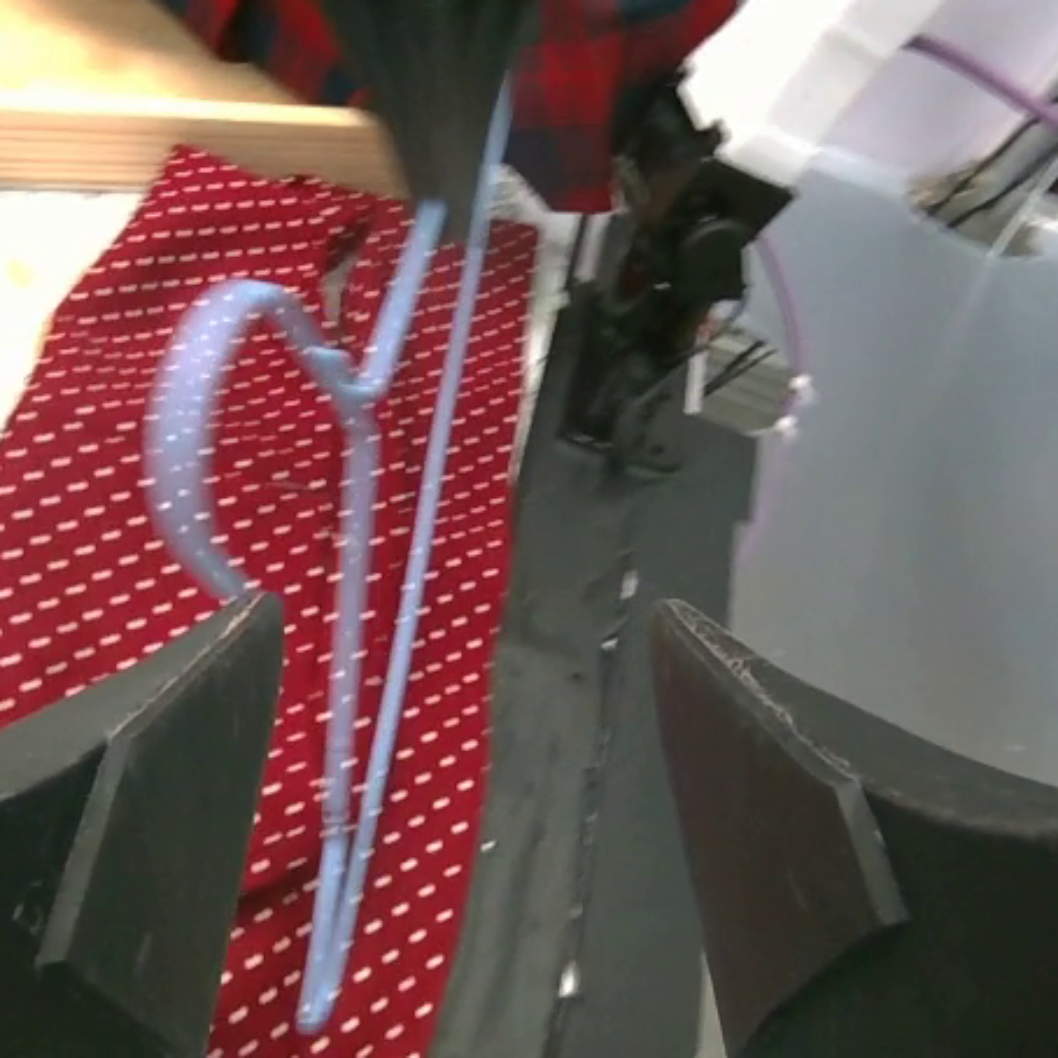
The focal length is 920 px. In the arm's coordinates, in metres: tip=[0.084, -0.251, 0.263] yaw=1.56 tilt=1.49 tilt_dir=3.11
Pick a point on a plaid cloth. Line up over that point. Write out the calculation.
Plaid cloth: pixel (632, 3)
Going straight down, the gripper lands at: (319, 909)
Gap right in the image ~ 0.087 m
Gap up in the image ~ 0.353 m
Image right, in the arm's axes = (cos(yaw), sin(yaw)) = (cos(1.56), sin(1.56)) = (0.011, 1.000)
Image up, in the arm's axes = (-sin(yaw), cos(yaw)) = (-1.000, 0.011)
Move = gap right * image right + gap up * image up = 0.087 * (0.011, 1.000) + 0.353 * (-1.000, 0.011) = (-0.352, 0.091) m
Goal = tip + move = (0.084, -0.251) + (-0.352, 0.091) = (-0.268, -0.160) m
Length of the move = sqrt((-0.352)**2 + 0.091**2) = 0.364 m
Lined up already (within 0.02 m)? 0.364 >= 0.02, so no
